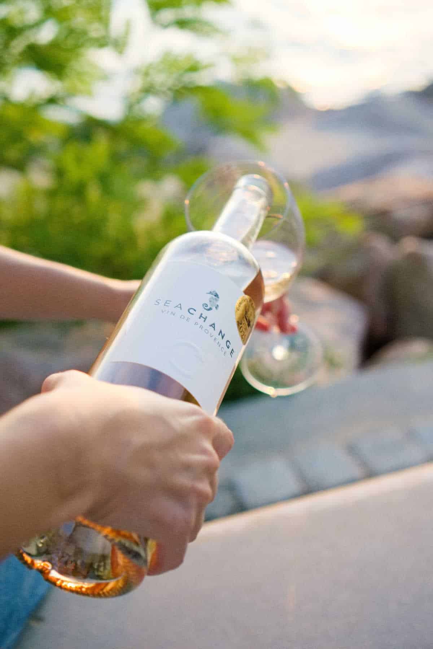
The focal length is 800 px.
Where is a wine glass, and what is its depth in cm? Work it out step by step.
Position in the image: (278, 272)
Endpoints: (235, 163), (296, 391)
Size in pixels = sqrt((296 - 235)**2 + (391 - 163)**2) = 236 px
True size ~ 18.2 cm
Depth = focal length * true size / size in pixels = 800 * 18.2 / 236 = 61.7 cm
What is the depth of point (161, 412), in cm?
38.7
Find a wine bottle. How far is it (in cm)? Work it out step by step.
Position in the image: (173, 365)
Endpoints: (72, 589), (254, 177)
Size in pixels = sqrt((254 - 72)**2 + (589 - 177)**2) = 450 px
True size ~ 24.9 cm
Depth = focal length * true size / size in pixels = 800 * 24.9 / 450 = 44.3 cm
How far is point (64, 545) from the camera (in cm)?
43.3
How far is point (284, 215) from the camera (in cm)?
59.4
